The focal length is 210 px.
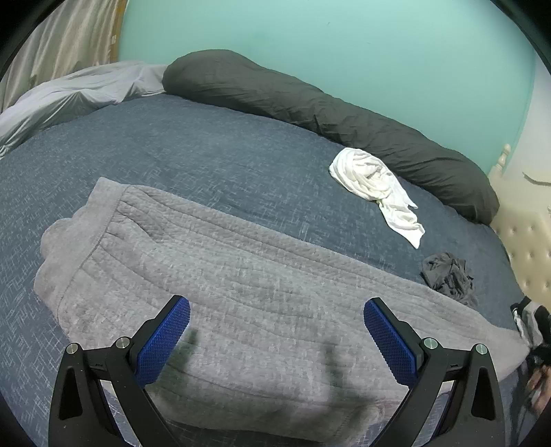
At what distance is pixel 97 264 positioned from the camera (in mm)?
135

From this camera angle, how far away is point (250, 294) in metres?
0.177

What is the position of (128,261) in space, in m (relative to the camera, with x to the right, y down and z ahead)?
(-0.126, 0.023, 0.150)

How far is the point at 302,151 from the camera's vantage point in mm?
561

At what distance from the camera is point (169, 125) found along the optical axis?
0.481m

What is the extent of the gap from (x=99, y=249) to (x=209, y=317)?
0.119 m

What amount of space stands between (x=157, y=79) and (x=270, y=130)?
0.706 meters

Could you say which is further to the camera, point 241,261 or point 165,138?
point 165,138

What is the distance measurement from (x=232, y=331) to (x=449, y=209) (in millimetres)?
1013

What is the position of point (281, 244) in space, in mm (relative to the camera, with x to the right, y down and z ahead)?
(6, 12, 238)

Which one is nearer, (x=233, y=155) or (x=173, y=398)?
(x=173, y=398)

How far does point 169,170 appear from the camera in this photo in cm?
32.7

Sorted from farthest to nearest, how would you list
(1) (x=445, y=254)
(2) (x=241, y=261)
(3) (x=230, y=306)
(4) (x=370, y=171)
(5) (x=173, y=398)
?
(4) (x=370, y=171) > (1) (x=445, y=254) > (2) (x=241, y=261) > (3) (x=230, y=306) > (5) (x=173, y=398)

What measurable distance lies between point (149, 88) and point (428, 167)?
50.90 inches

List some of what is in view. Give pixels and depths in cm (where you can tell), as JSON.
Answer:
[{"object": "grey garment", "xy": [240, 275], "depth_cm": 19.0}, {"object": "bed", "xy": [206, 144], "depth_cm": 44.1}, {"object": "teal wall", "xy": [344, 41]}, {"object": "long dark bolster pillow", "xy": [310, 102], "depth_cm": 69.4}]

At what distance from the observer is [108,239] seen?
15.1 centimetres

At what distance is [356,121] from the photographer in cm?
71.5

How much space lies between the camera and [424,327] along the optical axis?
0.724 ft
